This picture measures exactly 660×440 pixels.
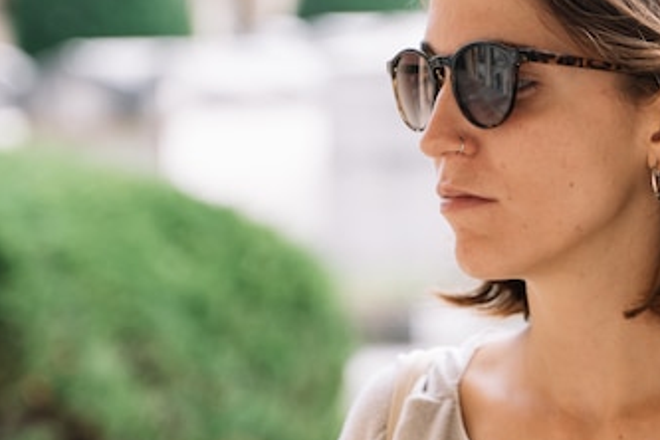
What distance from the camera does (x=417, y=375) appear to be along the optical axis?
144 centimetres

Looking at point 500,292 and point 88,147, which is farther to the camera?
point 88,147

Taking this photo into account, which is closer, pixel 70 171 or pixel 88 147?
pixel 70 171

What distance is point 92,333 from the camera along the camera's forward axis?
13.8 feet

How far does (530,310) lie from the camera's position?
4.74 feet

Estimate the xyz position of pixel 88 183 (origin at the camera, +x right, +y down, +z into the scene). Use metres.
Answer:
(-0.66, -0.10, 4.63)

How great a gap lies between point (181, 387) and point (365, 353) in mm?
2440

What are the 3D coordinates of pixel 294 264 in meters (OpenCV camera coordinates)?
(-0.10, 0.13, 4.87)

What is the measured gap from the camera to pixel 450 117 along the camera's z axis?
4.35ft

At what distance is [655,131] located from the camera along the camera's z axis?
1.33 metres

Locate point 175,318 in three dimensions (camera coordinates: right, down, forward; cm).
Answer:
(-40, 26, 445)

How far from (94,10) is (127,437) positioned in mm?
11627

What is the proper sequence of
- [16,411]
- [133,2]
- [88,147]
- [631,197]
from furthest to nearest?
[133,2], [88,147], [16,411], [631,197]

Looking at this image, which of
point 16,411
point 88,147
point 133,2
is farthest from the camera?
point 133,2

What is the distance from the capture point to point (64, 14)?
15.7 meters

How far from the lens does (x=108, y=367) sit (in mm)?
4178

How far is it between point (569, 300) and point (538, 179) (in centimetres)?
12

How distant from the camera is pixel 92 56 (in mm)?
9973

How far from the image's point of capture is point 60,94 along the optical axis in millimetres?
7432

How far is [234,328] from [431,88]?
330cm

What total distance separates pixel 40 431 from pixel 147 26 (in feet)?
38.1

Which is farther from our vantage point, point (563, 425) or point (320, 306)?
point (320, 306)

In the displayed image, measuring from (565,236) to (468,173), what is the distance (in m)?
0.09
